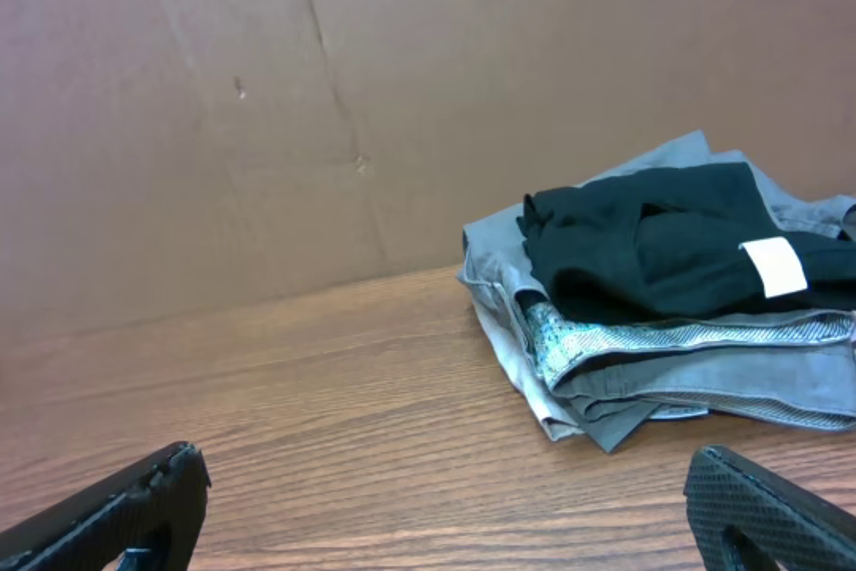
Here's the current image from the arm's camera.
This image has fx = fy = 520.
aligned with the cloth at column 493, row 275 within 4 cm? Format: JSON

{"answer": false}

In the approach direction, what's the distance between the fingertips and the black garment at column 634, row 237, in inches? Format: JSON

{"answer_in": 10.2}

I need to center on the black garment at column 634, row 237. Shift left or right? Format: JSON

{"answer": "right"}

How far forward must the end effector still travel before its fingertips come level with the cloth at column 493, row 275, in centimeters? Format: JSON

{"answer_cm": 27.4}

